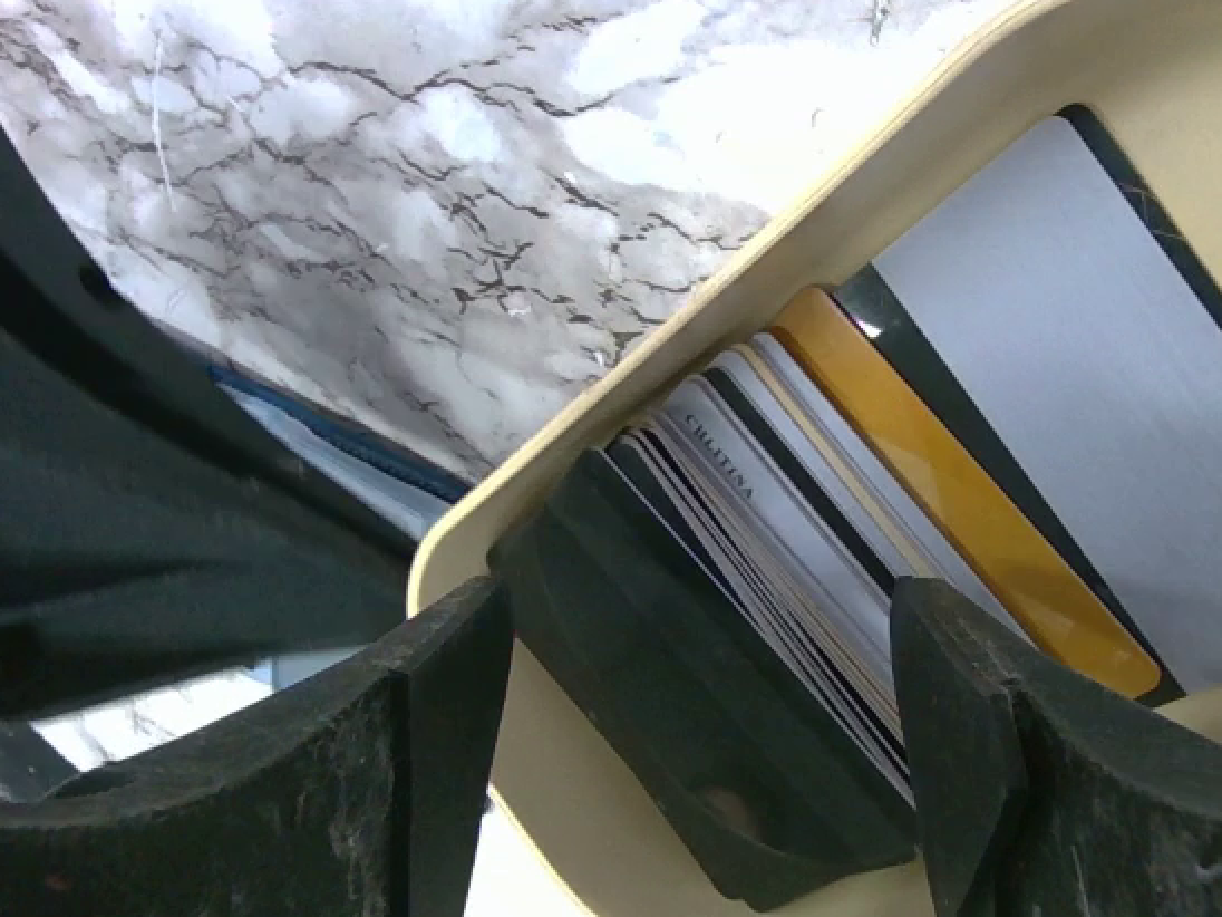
How much length does the card holder at (790, 819) have (meters)? A rough figure will do. 0.09
